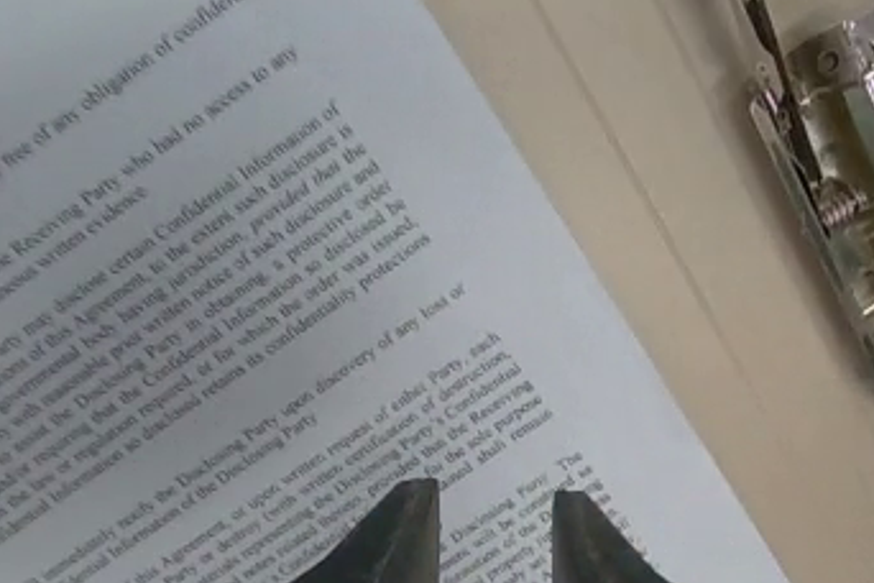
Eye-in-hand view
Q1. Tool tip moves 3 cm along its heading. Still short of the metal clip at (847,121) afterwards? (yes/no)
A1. Yes.

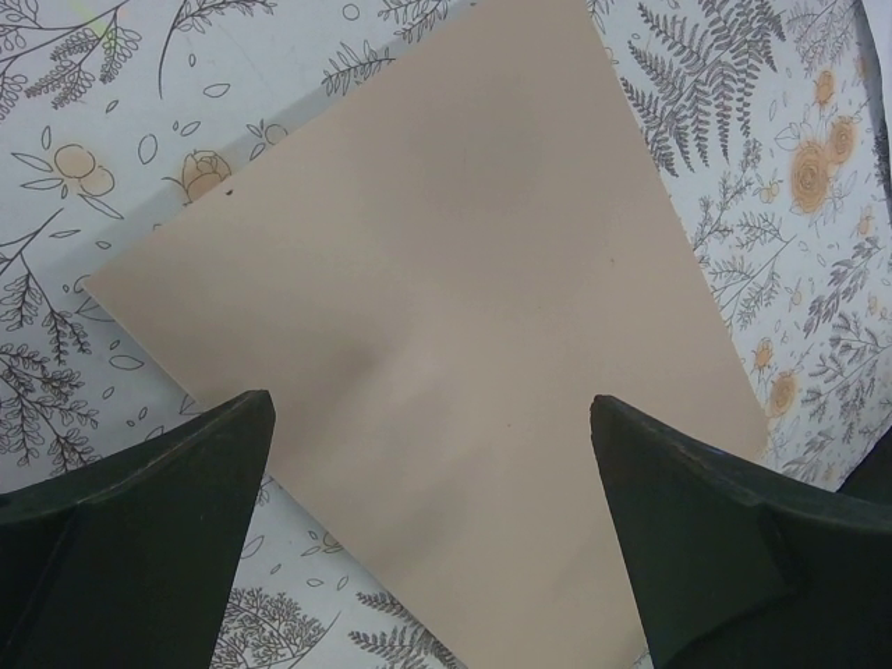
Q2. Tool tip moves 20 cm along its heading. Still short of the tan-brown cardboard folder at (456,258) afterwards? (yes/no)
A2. No.

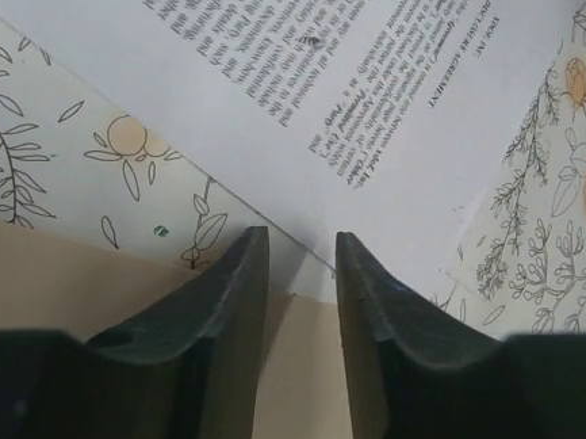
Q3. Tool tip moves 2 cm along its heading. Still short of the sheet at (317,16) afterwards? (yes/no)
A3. Yes.

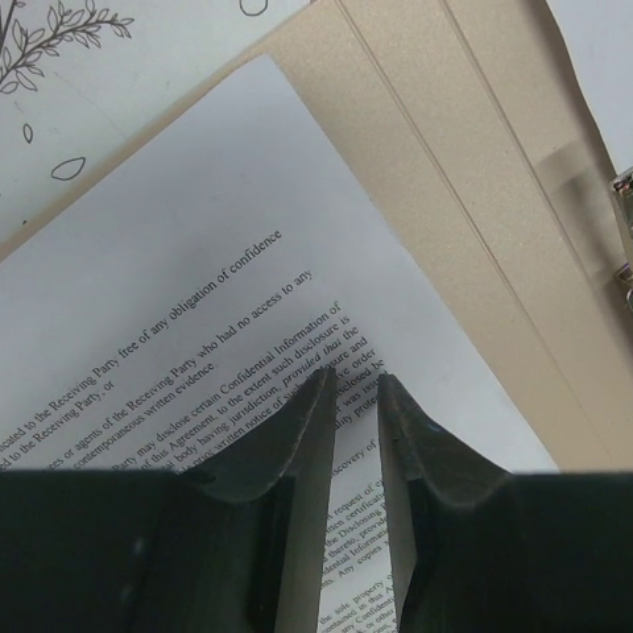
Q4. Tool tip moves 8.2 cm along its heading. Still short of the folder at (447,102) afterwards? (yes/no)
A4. No.

